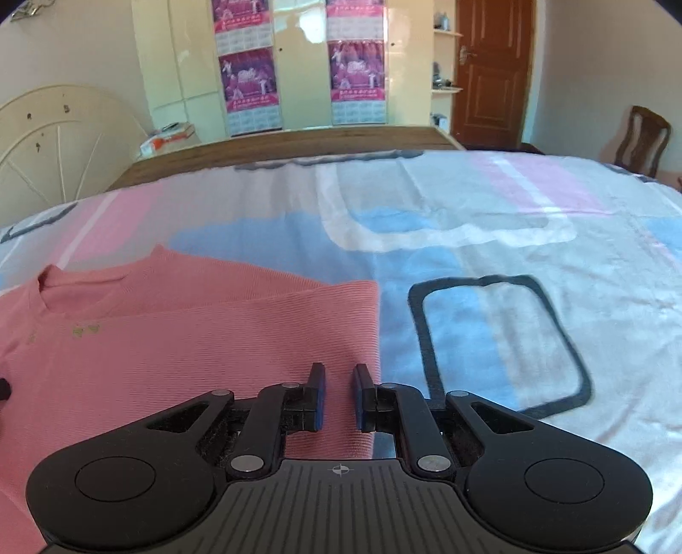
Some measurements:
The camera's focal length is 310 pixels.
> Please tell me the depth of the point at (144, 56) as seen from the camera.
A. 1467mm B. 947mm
A
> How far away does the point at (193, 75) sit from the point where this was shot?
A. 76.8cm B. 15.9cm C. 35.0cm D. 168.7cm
D
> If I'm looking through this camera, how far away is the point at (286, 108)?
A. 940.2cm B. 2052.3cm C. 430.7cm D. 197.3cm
D
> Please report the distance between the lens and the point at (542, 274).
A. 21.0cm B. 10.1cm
A
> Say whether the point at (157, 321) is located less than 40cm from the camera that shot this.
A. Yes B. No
A
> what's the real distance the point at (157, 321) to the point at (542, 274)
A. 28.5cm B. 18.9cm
A
